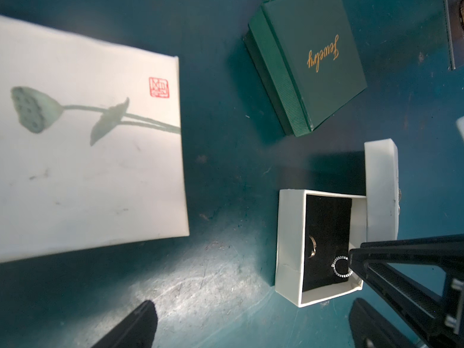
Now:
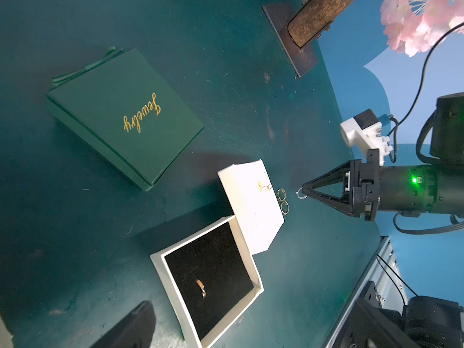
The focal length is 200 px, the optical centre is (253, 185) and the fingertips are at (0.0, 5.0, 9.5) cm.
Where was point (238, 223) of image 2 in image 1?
[367, 206]
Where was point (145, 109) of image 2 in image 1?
[326, 49]
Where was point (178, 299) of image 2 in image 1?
[301, 239]
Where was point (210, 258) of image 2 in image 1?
[326, 225]
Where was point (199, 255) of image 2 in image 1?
[320, 214]
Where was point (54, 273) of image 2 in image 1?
[210, 182]
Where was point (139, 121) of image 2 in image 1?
[319, 60]
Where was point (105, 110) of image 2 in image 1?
[300, 36]
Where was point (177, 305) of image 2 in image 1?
[290, 249]
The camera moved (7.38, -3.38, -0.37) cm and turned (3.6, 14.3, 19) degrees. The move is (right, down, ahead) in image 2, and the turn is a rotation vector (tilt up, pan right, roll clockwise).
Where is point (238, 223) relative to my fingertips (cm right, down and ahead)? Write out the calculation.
Same point in image 1: (367, 206)
Lens distortion: small
With the camera's turn undone = (367, 206) rotated by (-3.6, -14.3, -19) degrees = (311, 189)
Shift in x = 311 - 238 = 73 px
Pixels from centre = 311 - 253 = 58 px
Depth = (focal length * move right - pixels from centre * move ahead) / shift = (200 * 7.38 - 58 * (-0.37)) / 73 = (1476 - (-21.46)) / 73 = 1497.46 / 73 = 20.5 cm
Right of the camera ≈ -1.5 cm
Down from the camera ≈ 3.6 cm
Offset = (right, down, depth) - fingertips = (-1.5, 3.6, 20.5) - (0.0, 5.0, 9.5) = (-1.5, -1.4, 11.0) cm
If I closed now, would that point be between the fingertips? no
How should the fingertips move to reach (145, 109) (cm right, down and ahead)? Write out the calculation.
Same point in image 1: (326, 49)
Lens distortion: small
With the camera's turn undone = (326, 49) rotated by (-3.6, -14.3, -19) degrees = (230, 63)
Shift in x = 230 - 145 = 85 px
Pixels from centre = 230 - 253 = -23 px
Depth = (focal length * move right - pixels from centre * move ahead) / shift = (200 * 7.38 - (-23) * (-0.37)) / 85 = (1476 - 8.51) / 85 = 1467.49 / 85 = 17.3 cm
Right of the camera ≈ -9.4 cm
Down from the camera ≈ -6.2 cm
Offset = (right, down, depth) - fingertips = (-9.4, -6.2, 17.3) - (0.0, 5.0, 9.5) = (-9.4, -11.2, 7.8) cm
If I closed now, would that point be between the fingertips? no
